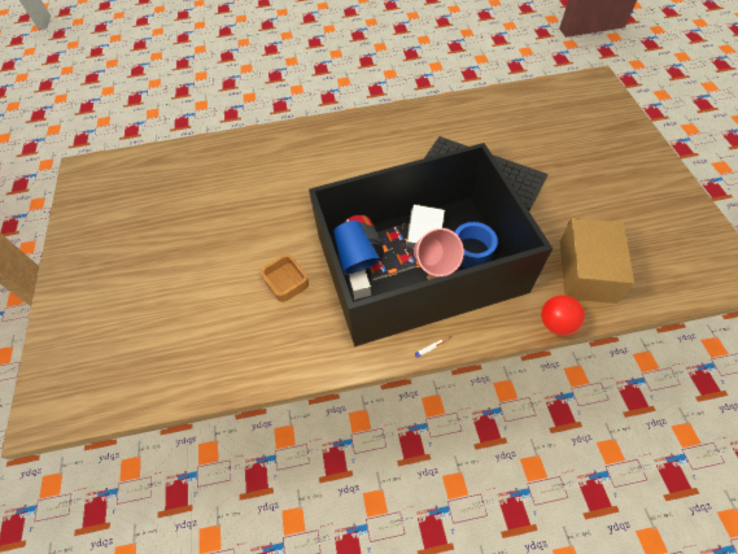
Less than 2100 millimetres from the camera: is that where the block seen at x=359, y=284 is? Yes
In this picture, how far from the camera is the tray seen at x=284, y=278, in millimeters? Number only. 1076
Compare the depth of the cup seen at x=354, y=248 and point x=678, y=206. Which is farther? point x=678, y=206
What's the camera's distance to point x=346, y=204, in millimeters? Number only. 1055
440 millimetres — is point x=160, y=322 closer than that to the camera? No
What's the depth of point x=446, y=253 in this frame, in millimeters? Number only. 928
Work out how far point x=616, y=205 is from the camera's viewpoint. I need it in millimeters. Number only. 1155
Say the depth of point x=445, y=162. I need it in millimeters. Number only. 1044
